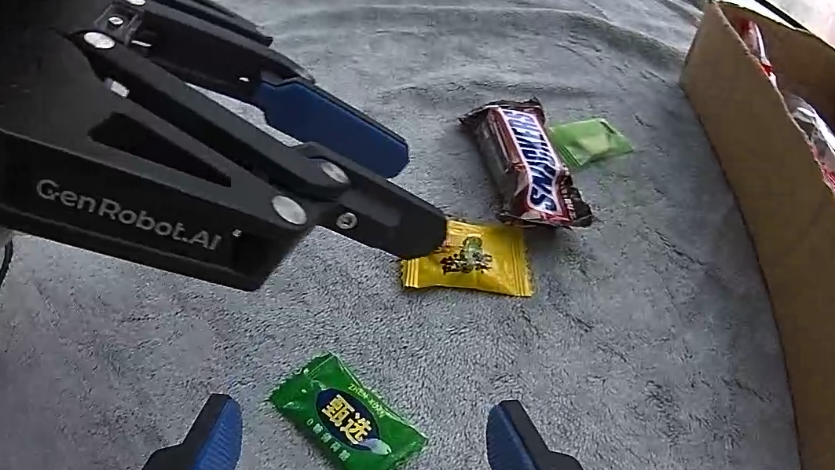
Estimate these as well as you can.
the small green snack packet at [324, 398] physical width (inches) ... 0.9
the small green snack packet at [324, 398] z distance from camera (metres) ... 0.144
